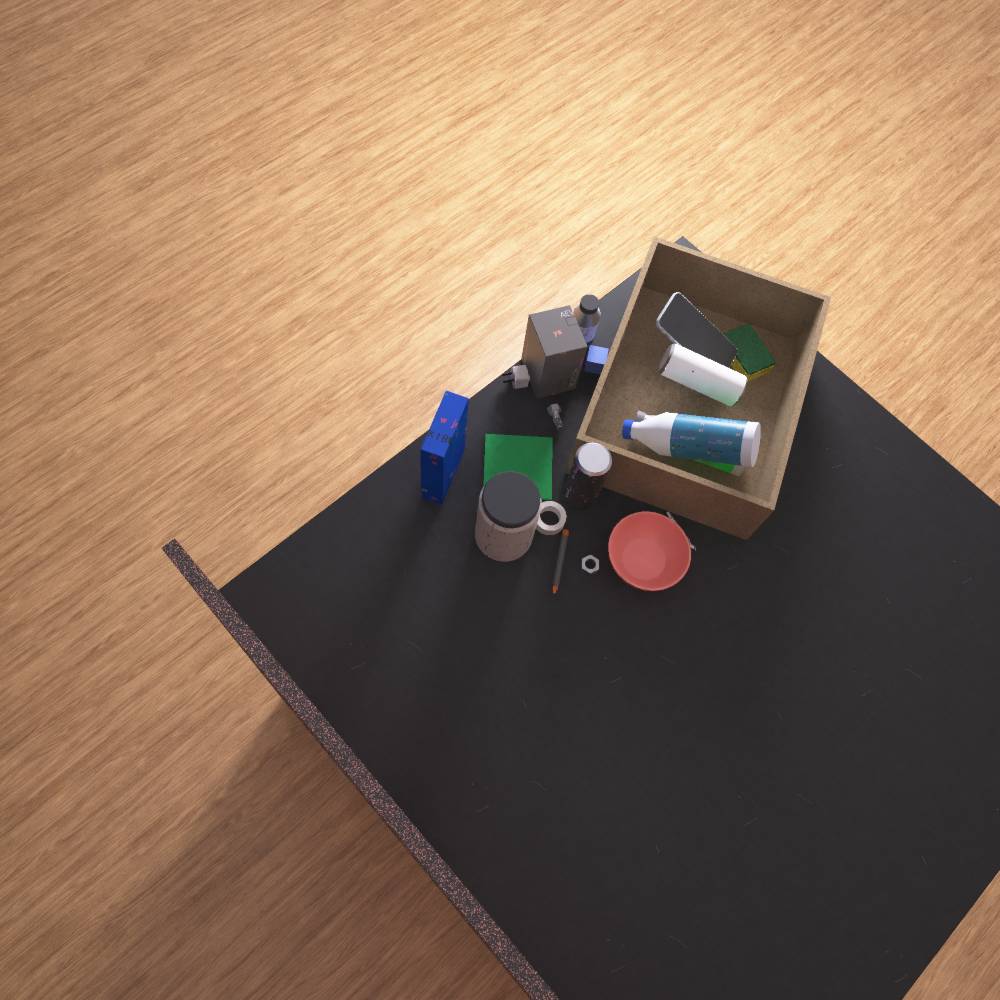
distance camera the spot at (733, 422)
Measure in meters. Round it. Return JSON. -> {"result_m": 1.3}
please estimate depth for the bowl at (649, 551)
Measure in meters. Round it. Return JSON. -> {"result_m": 1.4}
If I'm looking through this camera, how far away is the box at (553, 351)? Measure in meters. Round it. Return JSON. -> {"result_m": 1.3}
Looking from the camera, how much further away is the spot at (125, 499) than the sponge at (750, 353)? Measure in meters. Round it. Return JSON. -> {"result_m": 0.7}
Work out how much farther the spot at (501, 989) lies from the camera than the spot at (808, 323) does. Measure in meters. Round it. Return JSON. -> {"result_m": 0.3}
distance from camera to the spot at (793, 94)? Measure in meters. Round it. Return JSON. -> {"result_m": 2.9}
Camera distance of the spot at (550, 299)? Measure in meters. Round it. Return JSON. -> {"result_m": 2.5}
